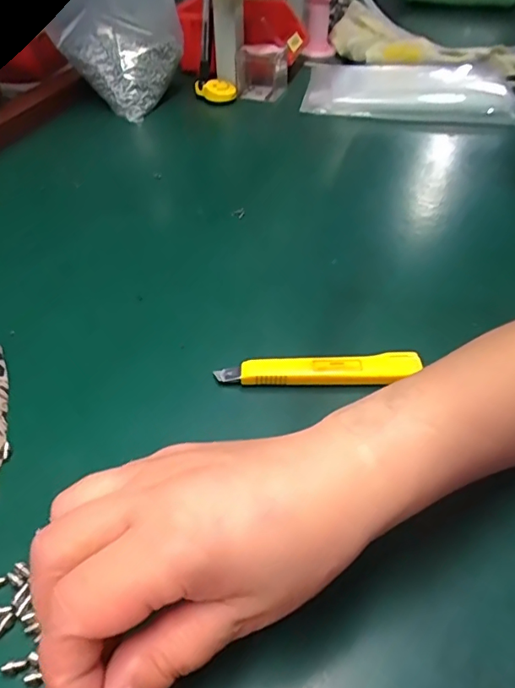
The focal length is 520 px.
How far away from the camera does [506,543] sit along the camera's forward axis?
0.811 feet

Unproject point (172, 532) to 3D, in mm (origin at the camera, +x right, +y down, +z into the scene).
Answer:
(-26, 58, 159)

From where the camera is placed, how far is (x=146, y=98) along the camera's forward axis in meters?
0.669

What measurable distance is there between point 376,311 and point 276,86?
0.427 meters

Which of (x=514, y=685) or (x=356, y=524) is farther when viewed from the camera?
(x=514, y=685)

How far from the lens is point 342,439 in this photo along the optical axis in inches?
8.04

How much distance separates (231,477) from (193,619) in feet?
0.156

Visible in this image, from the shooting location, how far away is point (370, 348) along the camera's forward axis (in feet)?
3.305

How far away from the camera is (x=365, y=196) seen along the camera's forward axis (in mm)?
764

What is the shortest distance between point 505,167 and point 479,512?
1.663 ft

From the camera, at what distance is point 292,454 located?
7.76 inches

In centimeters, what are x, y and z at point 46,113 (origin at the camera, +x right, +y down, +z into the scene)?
(-26.5, -28.8, 64.7)

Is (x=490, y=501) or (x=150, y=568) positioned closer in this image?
(x=150, y=568)

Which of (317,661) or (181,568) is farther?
(317,661)

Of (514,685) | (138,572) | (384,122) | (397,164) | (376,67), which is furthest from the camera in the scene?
(376,67)

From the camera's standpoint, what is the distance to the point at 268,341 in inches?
39.96

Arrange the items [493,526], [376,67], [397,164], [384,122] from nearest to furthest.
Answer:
1. [493,526]
2. [384,122]
3. [397,164]
4. [376,67]

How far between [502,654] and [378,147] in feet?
1.958

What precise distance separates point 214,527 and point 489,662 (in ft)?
0.462

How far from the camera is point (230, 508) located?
168 millimetres

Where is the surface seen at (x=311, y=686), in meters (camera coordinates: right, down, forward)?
(0.022, 0.140, 0.211)

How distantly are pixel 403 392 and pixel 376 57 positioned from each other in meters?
0.713

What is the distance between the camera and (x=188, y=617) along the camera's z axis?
17.2cm
